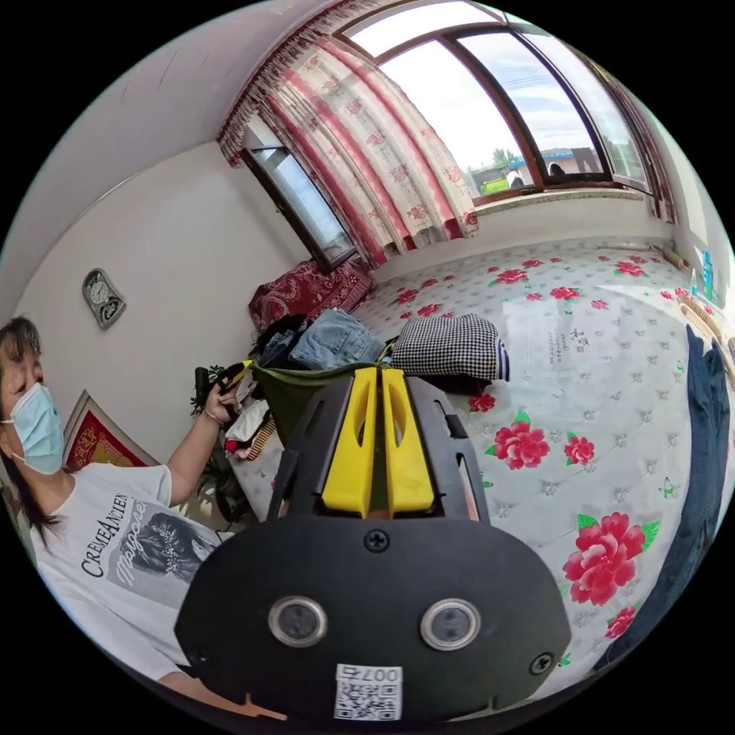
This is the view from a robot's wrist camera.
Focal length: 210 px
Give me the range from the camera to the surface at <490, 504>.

0.45 metres

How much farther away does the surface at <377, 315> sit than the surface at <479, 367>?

0.98 metres

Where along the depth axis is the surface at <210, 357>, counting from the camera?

1.64 metres

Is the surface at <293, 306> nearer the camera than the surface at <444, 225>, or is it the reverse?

The surface at <444, 225>

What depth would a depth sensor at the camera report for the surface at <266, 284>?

1.84 metres

